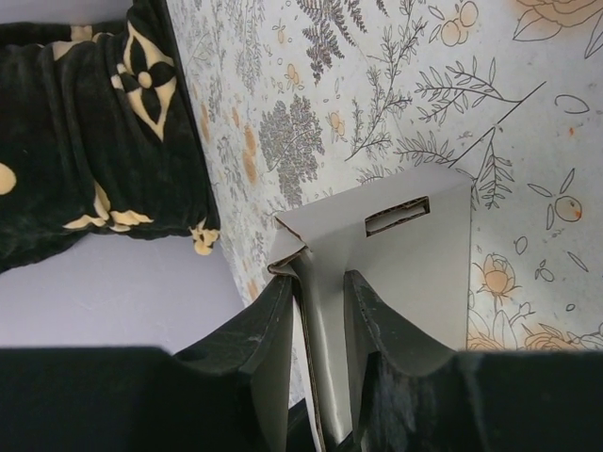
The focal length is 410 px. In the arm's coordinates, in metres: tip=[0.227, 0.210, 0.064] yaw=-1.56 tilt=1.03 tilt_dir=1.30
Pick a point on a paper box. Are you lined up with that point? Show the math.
Paper box: pixel (385, 230)
Spot straight below the gripper: (322, 280)
Error right in the picture: about 0.003 m
Error up in the picture: about 0.015 m
Picture right, in the arm's axes = (cos(yaw), sin(yaw)) = (cos(-1.56), sin(-1.56)) = (0.011, -1.000)
Picture up, in the arm's axes = (-sin(yaw), cos(yaw)) = (1.000, 0.011)
Move = error right * picture right + error up * picture up = 0.003 * (0.011, -1.000) + 0.015 * (1.000, 0.011) = (0.015, -0.003) m
New position = tip + move = (0.227, 0.210) + (0.015, -0.003) = (0.242, 0.207) m
Length of the move = sqrt(0.015^2 + (-0.003)^2) = 0.015 m
Lined up (within 0.02 m)? 0.015 < 0.02, so yes
